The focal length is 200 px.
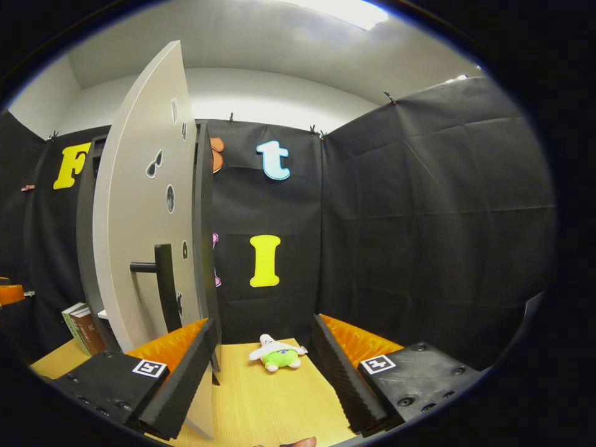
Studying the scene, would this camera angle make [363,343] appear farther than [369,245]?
No

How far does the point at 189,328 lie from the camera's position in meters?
0.110

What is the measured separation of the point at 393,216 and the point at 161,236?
830 millimetres

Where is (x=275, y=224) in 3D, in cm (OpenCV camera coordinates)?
(-12.3, 0.6, 110.5)

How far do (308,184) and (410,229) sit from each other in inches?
27.60

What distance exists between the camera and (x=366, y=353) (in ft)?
0.277

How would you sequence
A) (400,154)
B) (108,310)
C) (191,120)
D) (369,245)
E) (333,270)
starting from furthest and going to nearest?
(333,270), (369,245), (400,154), (191,120), (108,310)

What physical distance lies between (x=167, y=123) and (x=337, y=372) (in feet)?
1.224

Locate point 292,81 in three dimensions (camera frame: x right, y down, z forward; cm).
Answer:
(3.5, -150.4, 141.1)

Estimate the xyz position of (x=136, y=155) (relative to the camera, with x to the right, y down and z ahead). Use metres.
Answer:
(-0.160, -0.083, 0.142)

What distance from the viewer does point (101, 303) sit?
332 millimetres

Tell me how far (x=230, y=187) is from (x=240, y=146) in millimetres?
290

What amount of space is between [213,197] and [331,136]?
0.865 m

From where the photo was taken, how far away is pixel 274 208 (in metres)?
1.105

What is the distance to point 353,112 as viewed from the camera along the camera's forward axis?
1759mm

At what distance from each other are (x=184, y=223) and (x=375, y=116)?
1013 millimetres

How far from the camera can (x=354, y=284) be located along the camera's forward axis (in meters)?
0.963

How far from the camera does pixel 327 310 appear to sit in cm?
111.5

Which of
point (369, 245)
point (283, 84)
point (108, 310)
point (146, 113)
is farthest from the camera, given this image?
point (283, 84)

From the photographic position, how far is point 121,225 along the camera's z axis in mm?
122

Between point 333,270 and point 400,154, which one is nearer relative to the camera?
point 400,154

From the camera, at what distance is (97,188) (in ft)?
0.311

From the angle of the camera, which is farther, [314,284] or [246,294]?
[314,284]
